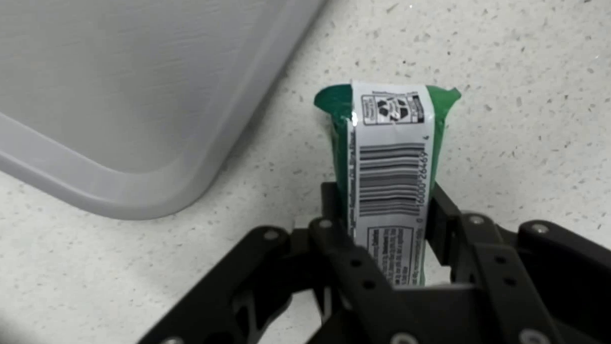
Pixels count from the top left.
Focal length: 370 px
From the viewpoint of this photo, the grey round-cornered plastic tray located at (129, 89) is 17.7 centimeters away.
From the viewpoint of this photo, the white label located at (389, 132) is 13.2 centimeters away.
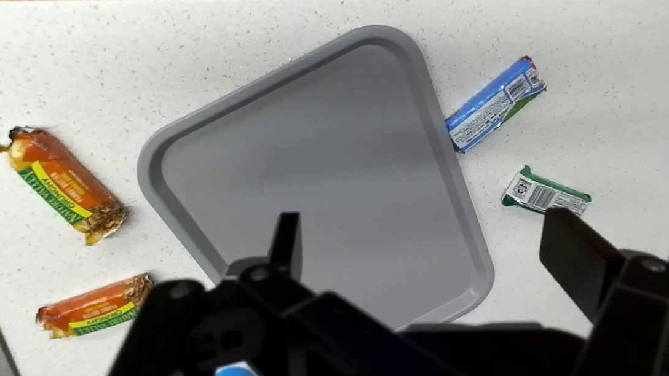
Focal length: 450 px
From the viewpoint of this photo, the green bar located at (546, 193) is 55.3 centimeters away.
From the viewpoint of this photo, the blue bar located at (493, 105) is 48.1 centimeters away.
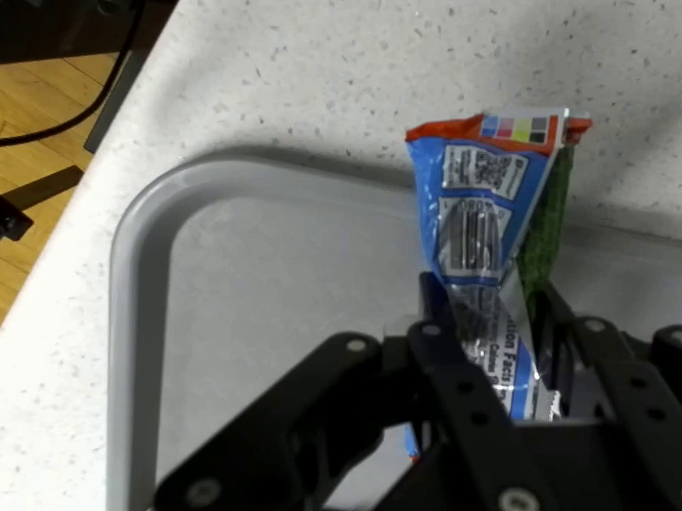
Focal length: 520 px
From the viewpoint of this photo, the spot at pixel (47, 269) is 24.9 centimeters away.
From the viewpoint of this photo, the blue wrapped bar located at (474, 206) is 14.2 centimeters away.
